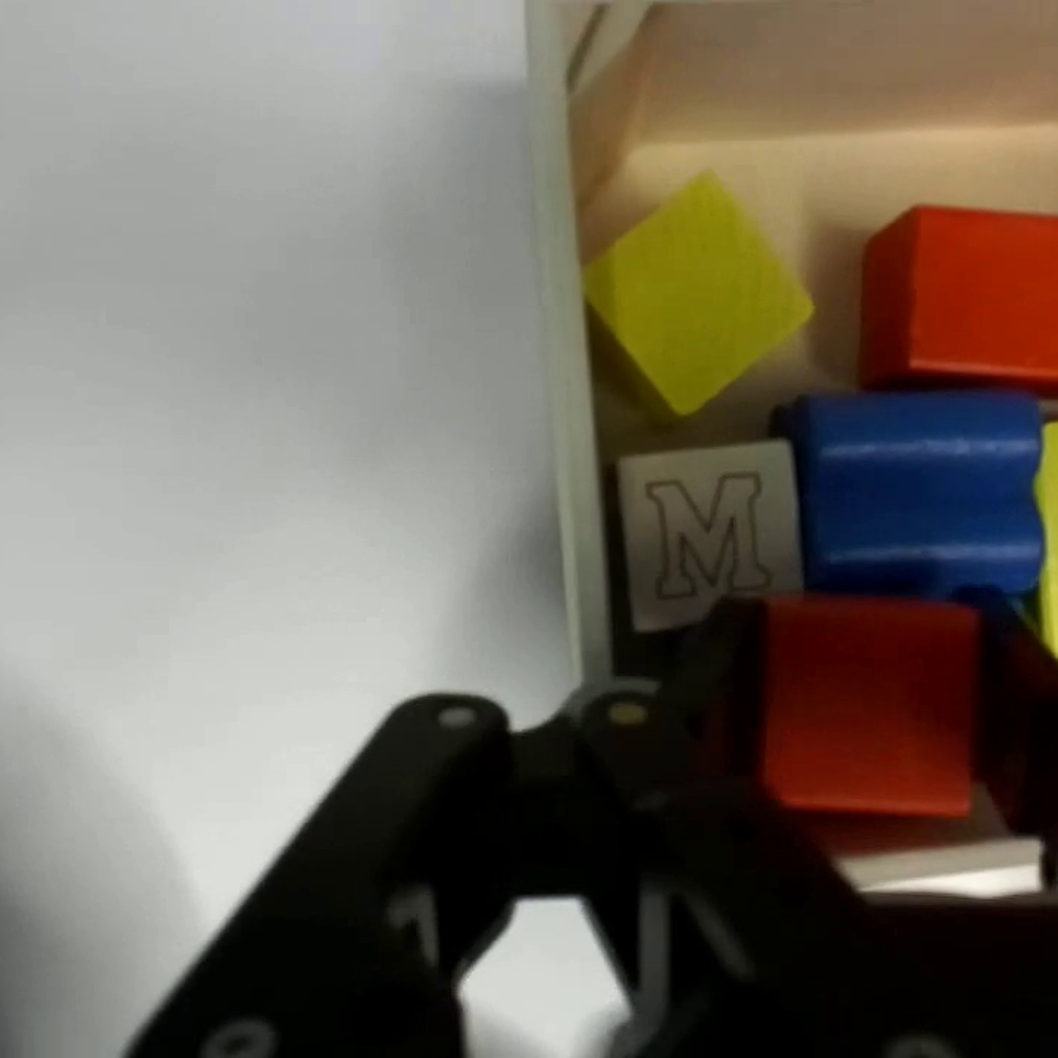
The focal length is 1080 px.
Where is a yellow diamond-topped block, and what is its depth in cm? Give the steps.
Pixel: (697, 296)
Edge pixels: (605, 365), (766, 239)
Span in pixels = sqrt((766 - 605)**2 + (365 - 239)**2) = 204 px
True span ~ 3.6 cm
Distance from the camera = focal length * true span / span in pixels = 1080 * 3.6 / 204 = 19.1 cm
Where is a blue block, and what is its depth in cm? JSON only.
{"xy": [919, 492], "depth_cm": 18.6}
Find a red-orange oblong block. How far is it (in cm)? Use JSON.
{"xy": [1052, 301], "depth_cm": 19.0}
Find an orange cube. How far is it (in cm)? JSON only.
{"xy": [870, 704], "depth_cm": 15.5}
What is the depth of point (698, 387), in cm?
19.1
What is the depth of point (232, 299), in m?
0.20
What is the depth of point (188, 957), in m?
0.20
